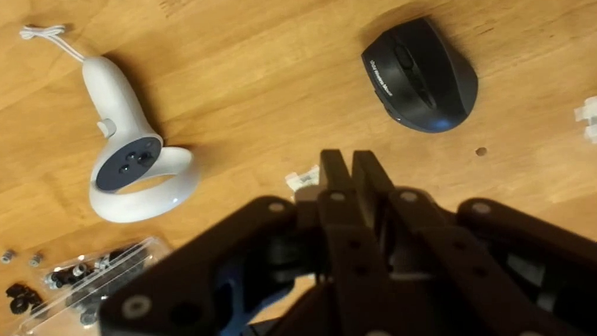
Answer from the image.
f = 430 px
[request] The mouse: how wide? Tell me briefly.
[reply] I'd estimate 66 millimeters.
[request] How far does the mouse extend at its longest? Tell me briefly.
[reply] It's about 94 millimeters long.
